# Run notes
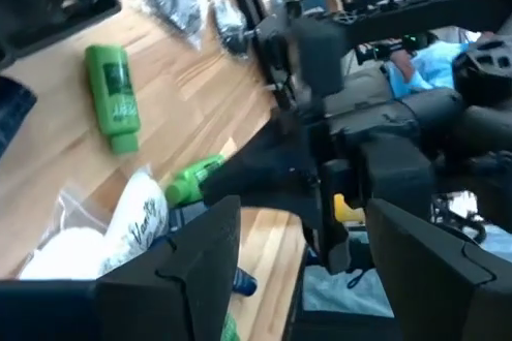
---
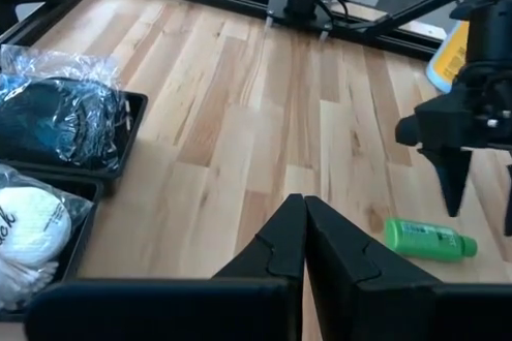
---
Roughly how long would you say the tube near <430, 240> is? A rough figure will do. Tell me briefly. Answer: around 11 centimetres
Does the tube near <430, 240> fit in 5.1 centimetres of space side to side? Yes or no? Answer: Yes.
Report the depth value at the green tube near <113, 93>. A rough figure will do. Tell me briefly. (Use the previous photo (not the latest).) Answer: Around 31 centimetres.
